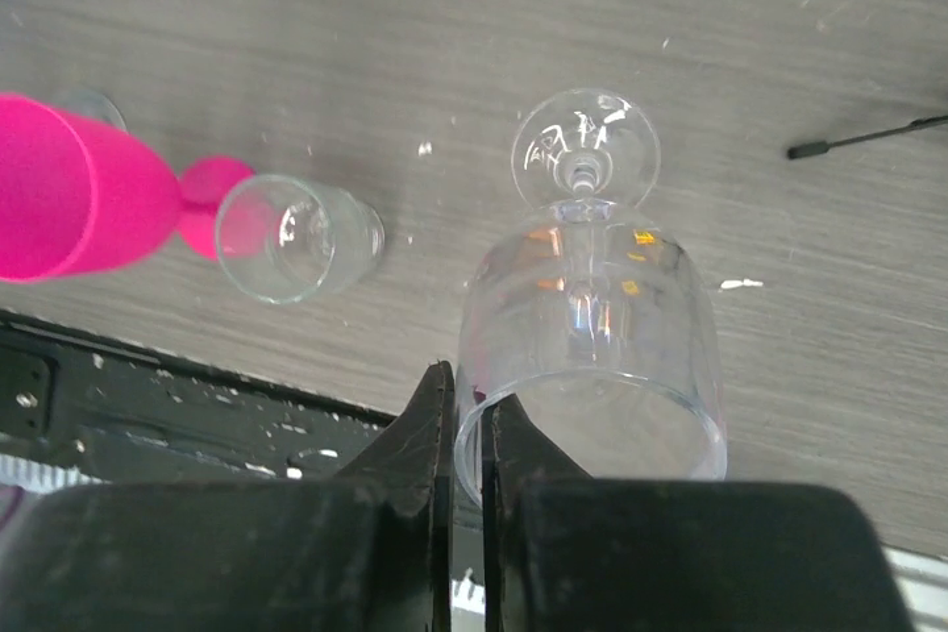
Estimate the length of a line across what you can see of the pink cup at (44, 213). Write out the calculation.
True span ~ 8.1 cm
Endpoints: (22, 282), (77, 115)
Span in the image = sqrt((77 - 22)**2 + (282 - 115)**2) = 176 px
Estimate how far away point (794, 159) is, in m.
0.369
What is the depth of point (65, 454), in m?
0.454
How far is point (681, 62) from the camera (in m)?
0.367
